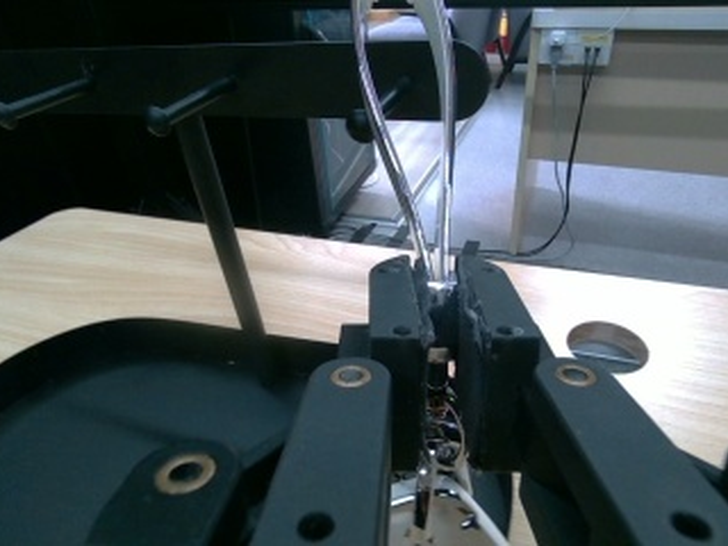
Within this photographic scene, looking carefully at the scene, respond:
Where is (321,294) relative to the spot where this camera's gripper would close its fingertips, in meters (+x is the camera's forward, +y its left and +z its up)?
(0.265, 0.047, -0.008)

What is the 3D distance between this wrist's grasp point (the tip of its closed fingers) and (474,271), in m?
0.018

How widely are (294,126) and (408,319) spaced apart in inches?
56.20

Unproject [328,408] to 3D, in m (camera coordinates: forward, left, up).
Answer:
(0.065, 0.005, -0.018)

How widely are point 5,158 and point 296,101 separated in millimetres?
1273

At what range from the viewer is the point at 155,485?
0.056 m

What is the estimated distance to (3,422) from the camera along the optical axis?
29.3 cm

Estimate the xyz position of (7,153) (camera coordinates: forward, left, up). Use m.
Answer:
(1.159, 0.805, 0.271)

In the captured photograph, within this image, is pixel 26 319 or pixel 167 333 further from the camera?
pixel 26 319

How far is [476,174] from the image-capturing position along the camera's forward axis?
2115 mm

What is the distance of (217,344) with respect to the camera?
0.307 meters

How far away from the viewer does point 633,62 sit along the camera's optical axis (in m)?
1.116

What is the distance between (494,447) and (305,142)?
4.755 ft

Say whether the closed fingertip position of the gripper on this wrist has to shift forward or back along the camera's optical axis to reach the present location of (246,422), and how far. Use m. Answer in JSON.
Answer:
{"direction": "forward", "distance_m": 0.165}

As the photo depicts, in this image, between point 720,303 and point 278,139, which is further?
point 278,139

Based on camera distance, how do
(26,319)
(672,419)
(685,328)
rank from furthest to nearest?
1. (26,319)
2. (685,328)
3. (672,419)

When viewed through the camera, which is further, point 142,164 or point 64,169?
point 142,164

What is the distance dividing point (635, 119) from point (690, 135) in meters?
0.133

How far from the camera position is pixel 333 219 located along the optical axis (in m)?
1.768

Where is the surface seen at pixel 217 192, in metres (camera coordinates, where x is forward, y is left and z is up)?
(0.226, 0.066, 0.036)

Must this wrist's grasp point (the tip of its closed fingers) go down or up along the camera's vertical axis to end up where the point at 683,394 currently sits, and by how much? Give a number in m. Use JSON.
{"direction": "down", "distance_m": 0.060}

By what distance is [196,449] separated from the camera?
0.062m

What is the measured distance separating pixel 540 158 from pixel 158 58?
4.315ft

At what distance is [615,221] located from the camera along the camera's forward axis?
1679 millimetres

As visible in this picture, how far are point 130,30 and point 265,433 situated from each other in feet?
4.235

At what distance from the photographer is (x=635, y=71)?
112.3 centimetres

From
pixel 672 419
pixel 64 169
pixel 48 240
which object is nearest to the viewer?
pixel 672 419
